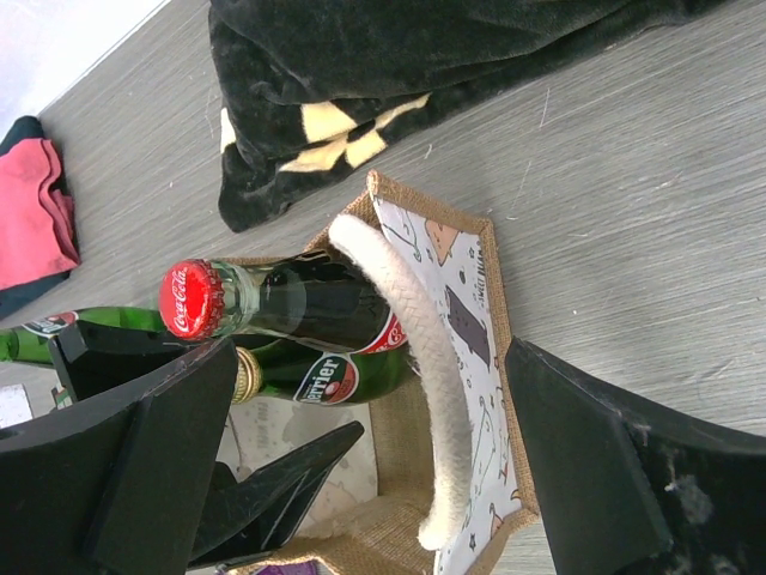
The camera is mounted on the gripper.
Forward gap along the approach axis between gripper tips and the green bottle at (289, 370) (millimetres)? Number only. 45
Please check if the fingers are aligned to the green bottle at (289, 370) within 40 millimeters. Return a boolean. False
